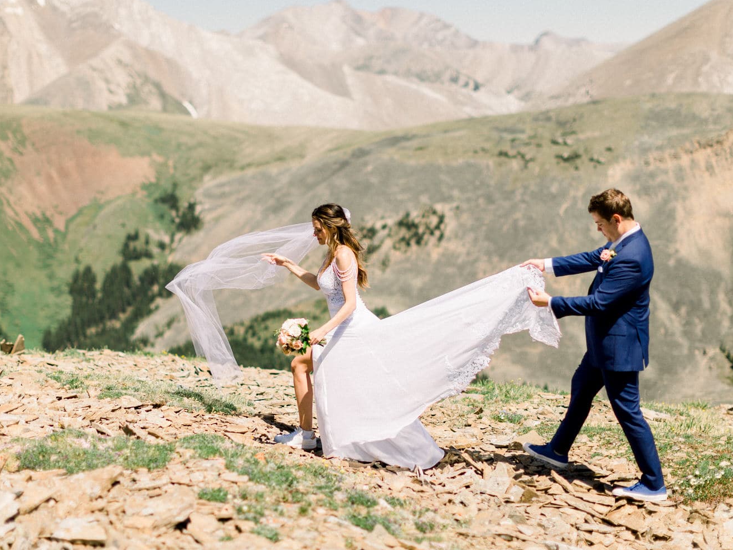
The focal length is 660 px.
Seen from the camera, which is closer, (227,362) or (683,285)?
(227,362)

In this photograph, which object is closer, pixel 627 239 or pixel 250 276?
pixel 627 239

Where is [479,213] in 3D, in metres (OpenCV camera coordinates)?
(10.01, -5.43, 58.55)

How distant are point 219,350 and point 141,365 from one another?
466cm

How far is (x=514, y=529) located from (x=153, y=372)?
7.78 m

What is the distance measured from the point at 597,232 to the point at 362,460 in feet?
156

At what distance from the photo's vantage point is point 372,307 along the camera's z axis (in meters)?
51.1

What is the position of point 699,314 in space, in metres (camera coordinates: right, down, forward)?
(23.74, 2.80, 47.28)

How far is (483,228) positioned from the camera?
5693 centimetres

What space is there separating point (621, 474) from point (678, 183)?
2084 inches

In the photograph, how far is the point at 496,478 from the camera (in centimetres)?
743

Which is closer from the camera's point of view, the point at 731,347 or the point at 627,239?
the point at 627,239

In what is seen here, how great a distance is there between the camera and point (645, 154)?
56887 mm

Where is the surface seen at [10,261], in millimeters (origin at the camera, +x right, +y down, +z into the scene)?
(-40906, -1505, 74539)

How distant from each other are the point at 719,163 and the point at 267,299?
1583 inches

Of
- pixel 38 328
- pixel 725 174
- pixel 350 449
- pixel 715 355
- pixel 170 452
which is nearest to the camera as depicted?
pixel 170 452

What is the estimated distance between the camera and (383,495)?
6.50 m

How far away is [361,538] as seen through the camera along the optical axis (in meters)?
5.22

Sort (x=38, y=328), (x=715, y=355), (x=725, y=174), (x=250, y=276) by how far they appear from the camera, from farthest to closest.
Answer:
(x=38, y=328) → (x=725, y=174) → (x=715, y=355) → (x=250, y=276)

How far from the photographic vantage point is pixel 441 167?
212 ft

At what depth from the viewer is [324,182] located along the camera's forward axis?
70371mm

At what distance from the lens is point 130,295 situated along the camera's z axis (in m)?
74.2

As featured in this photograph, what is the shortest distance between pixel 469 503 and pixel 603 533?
1.34 metres
